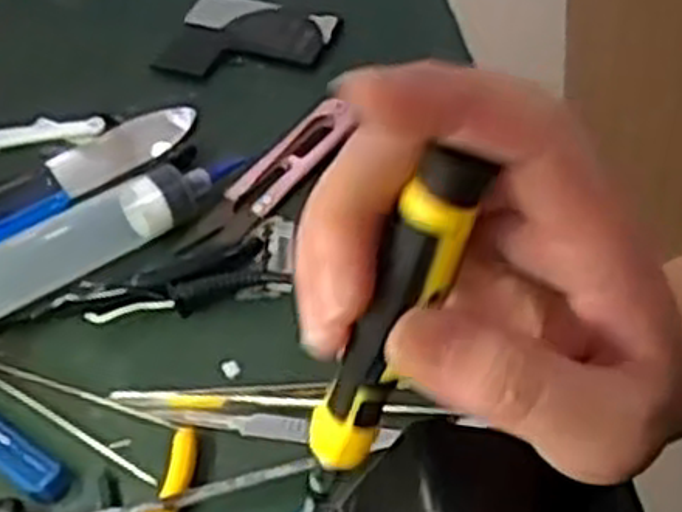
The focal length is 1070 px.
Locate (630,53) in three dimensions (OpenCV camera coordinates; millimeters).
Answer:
(328, -231, 1196)

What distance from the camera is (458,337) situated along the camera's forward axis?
23.7cm

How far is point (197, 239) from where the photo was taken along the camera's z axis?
46.1cm

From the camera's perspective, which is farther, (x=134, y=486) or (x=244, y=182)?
(x=244, y=182)

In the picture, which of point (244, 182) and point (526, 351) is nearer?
point (526, 351)

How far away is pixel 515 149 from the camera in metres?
0.221

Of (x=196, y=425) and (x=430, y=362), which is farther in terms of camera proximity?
(x=196, y=425)

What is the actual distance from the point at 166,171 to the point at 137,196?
16 mm

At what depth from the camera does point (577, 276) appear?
243mm

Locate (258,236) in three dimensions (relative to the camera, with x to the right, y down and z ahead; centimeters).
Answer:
(-3.4, -0.8, 45.9)

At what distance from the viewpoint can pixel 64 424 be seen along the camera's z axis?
1.341 ft

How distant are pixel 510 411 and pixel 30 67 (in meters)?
0.392

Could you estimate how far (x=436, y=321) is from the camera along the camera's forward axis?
9.35 inches

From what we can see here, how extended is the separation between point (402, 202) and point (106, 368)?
226 mm

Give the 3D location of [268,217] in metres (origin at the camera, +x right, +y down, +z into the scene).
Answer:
(-0.030, -0.016, 0.462)

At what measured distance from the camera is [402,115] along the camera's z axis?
21.4 centimetres

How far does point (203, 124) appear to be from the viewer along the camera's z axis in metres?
0.504

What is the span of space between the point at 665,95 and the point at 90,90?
0.811 meters

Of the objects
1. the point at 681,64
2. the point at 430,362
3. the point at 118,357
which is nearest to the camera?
the point at 430,362

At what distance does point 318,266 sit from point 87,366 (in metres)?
0.214

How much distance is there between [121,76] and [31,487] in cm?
22.4

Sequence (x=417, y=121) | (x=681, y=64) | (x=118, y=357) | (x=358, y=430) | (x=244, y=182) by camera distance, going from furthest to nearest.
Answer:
(x=681, y=64) → (x=244, y=182) → (x=118, y=357) → (x=358, y=430) → (x=417, y=121)

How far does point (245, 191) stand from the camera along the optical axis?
0.473m
